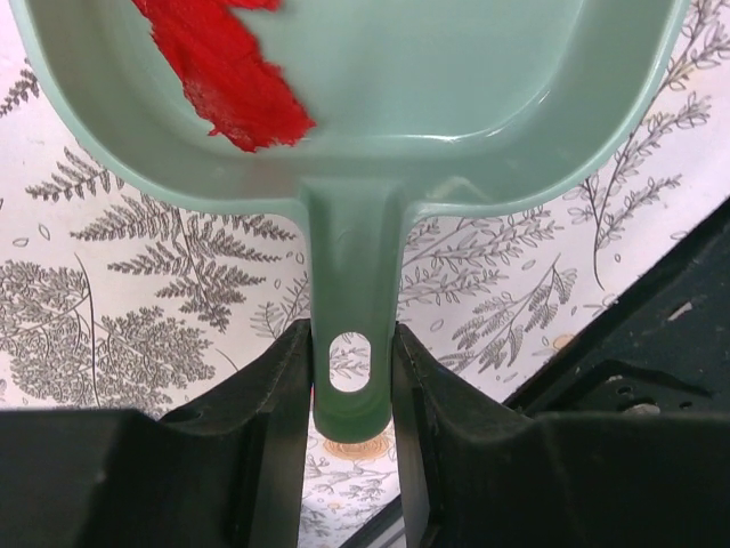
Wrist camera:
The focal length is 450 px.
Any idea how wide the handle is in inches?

1 in

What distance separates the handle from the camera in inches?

5 in

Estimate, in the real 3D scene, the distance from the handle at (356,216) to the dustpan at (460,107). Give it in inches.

2 in

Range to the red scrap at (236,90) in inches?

5 in

